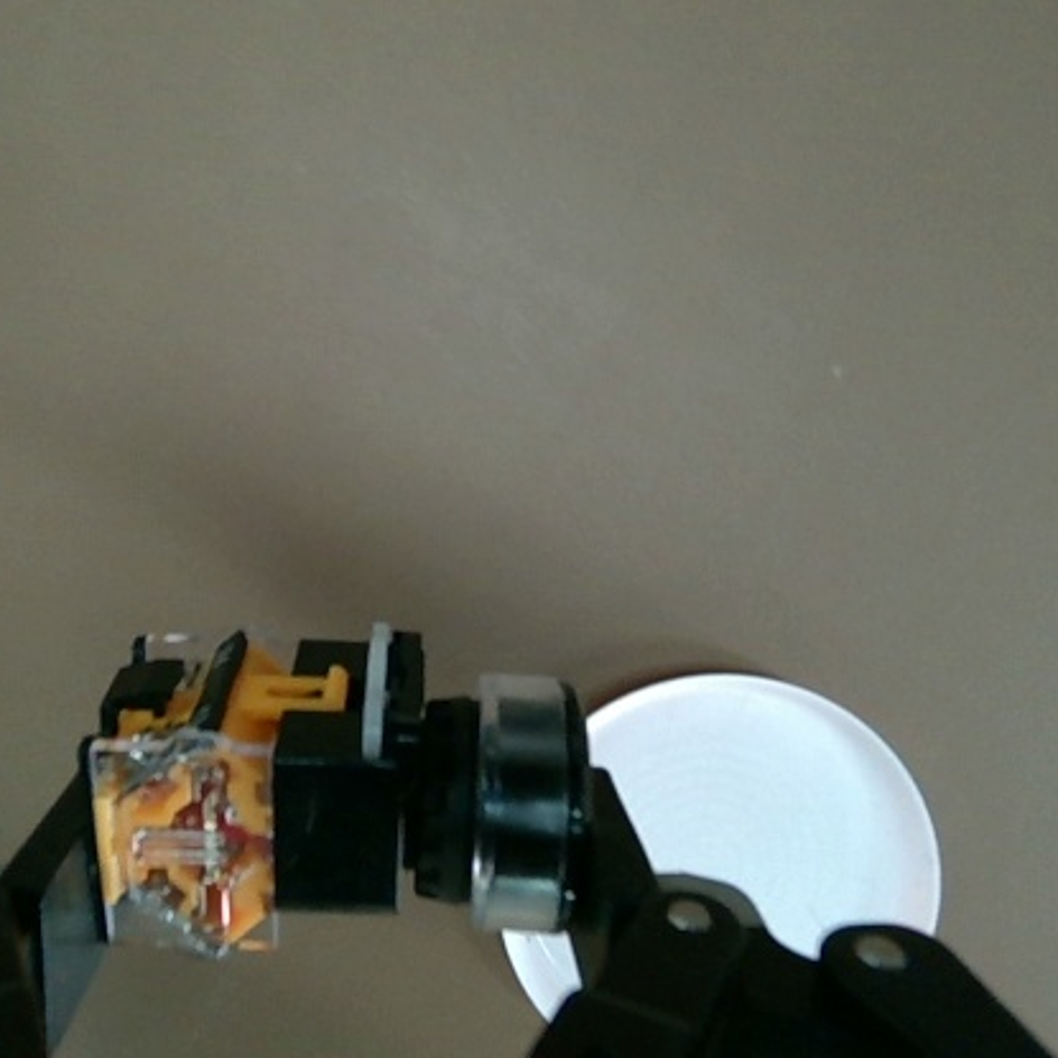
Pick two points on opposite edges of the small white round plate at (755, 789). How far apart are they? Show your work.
Real size ~ 16.1 cm
Edge pixels: (608, 706), (938, 899)
Size in pixels = sqrt((938 - 608)**2 + (899 - 706)**2) = 382 px
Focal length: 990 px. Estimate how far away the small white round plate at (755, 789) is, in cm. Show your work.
Distance from the camera = focal length * real size / size in pixels = 990 * 16.1 / 382 = 41.7 cm
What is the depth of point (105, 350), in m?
0.415
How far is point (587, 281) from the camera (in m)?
0.408
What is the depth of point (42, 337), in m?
0.416
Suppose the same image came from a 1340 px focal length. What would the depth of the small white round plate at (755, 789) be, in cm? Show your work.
Distance from the camera = focal length * real size / size in pixels = 1340 * 16.1 / 382 = 56.5 cm
